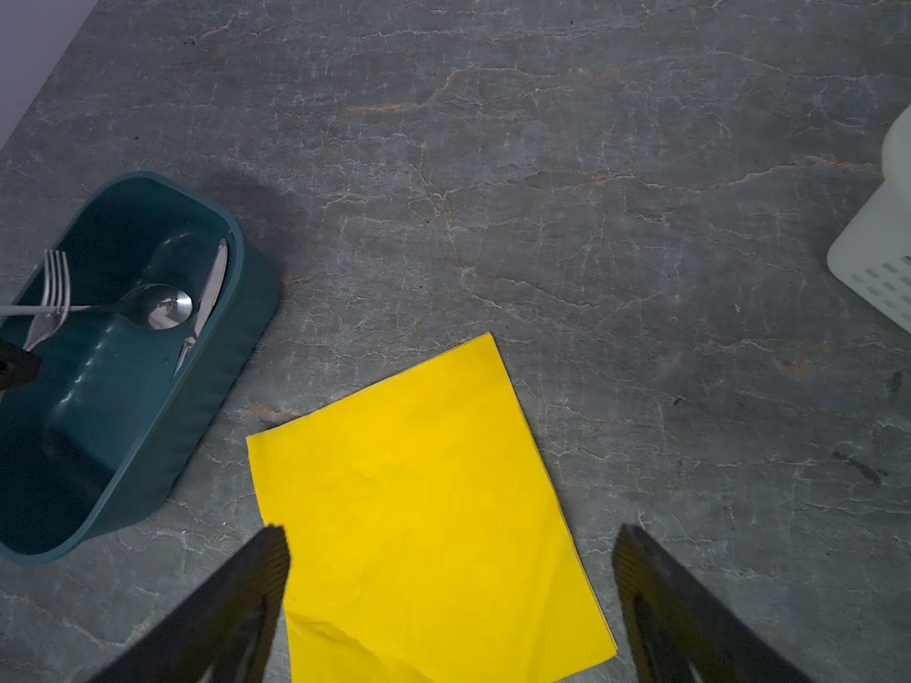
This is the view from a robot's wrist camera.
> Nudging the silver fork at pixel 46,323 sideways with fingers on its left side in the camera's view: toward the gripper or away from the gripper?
toward the gripper
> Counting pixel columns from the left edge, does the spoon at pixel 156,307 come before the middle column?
yes
